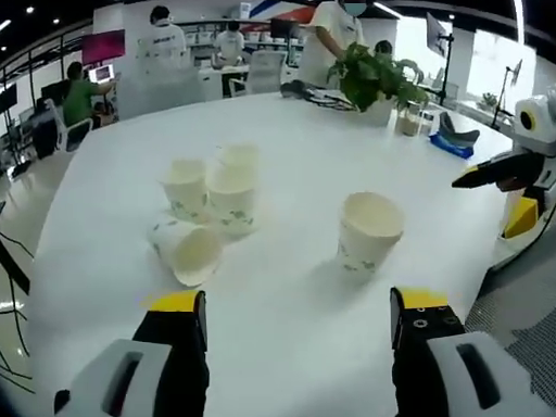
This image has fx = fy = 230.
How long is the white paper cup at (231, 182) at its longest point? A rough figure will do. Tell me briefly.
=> Probably 9 centimeters.
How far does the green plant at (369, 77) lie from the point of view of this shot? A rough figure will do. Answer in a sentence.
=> I'd say 68 centimeters.
